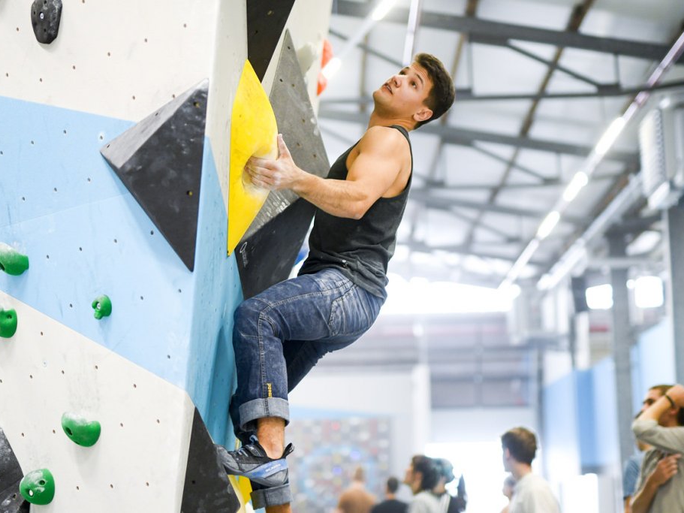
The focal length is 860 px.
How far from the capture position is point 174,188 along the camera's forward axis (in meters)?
2.01

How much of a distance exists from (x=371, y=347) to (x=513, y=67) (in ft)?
40.7

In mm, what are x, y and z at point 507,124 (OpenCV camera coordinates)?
(2176, -1733, 11270)

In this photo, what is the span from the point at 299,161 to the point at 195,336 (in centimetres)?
88

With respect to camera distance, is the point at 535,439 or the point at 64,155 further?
the point at 535,439

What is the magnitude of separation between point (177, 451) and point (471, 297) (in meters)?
19.8

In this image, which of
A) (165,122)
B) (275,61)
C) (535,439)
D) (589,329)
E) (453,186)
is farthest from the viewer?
(589,329)

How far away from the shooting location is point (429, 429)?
18244 mm

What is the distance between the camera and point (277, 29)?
2465 mm

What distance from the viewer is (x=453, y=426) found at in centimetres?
2090

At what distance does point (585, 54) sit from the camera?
9264 mm

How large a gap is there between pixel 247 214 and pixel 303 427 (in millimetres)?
13728

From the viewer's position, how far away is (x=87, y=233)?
2.08 m

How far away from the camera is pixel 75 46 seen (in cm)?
216

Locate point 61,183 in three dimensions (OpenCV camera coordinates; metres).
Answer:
(-0.69, -0.18, 2.12)

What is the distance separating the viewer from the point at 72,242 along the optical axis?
2104 millimetres

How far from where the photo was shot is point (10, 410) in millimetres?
2206

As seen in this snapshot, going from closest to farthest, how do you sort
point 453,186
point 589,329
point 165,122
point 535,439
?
1. point 165,122
2. point 535,439
3. point 453,186
4. point 589,329

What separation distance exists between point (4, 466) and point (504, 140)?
9585 millimetres

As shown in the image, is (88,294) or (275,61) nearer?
(88,294)

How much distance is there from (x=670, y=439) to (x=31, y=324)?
10.5 feet

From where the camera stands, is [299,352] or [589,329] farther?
[589,329]

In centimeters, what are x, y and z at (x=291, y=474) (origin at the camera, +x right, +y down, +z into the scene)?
(-89, 387, 1534)
